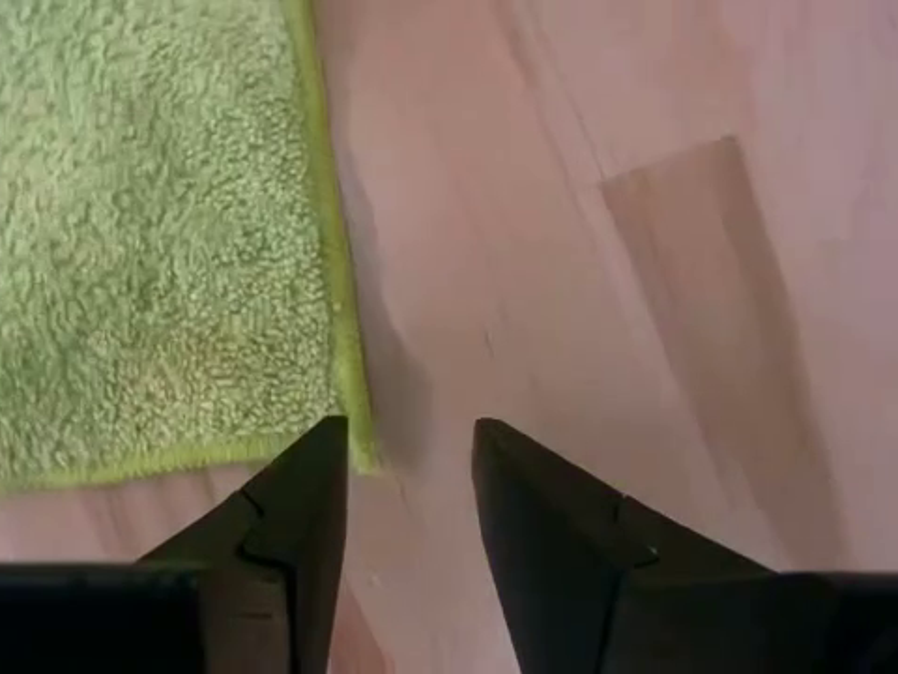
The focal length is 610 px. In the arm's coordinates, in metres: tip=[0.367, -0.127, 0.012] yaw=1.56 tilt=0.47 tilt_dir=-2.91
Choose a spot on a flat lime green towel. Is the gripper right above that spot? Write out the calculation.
Flat lime green towel: at (25, 244)
Spot straight below the gripper: (425, 442)
Gap right in the picture ≈ -0.091 m
Gap up in the picture ≈ 0.045 m
Picture right, in the arm's axes = (cos(yaw), sin(yaw)) = (cos(1.56), sin(1.56)) = (0.011, 1.000)
Picture up, in the arm's axes = (-sin(yaw), cos(yaw)) = (-1.000, 0.011)
Move = gap right * picture right + gap up * picture up = -0.091 * (0.011, 1.000) + 0.045 * (-1.000, 0.011) = (-0.046, -0.091) m
Target = tip + move = (0.367, -0.127) + (-0.046, -0.091) = (0.321, -0.218) m
Distance to move = sqrt((-0.046)^2 + (-0.091)^2) = 0.102 m
Lined up (within 0.02 m)? 0.102 >= 0.02, so no
